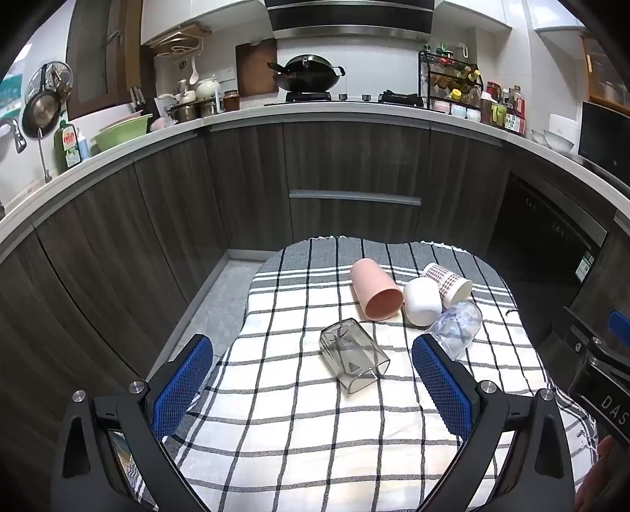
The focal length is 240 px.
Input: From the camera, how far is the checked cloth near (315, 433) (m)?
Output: roughly 0.261 metres
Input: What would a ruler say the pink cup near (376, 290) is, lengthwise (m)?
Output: roughly 0.121 metres
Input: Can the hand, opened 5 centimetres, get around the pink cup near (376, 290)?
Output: no
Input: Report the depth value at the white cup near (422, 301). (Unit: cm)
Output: roughly 36.6 centimetres
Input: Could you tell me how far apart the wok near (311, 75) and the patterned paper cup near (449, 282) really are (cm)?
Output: roughly 102.4 centimetres
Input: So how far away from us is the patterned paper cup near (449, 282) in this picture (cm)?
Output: roughly 39.1 centimetres
